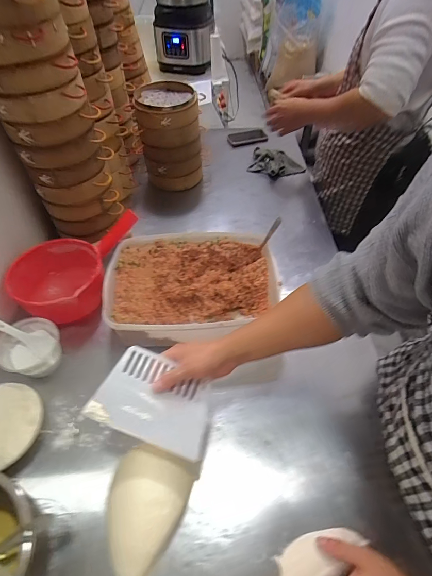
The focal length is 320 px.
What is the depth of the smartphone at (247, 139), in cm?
128.0
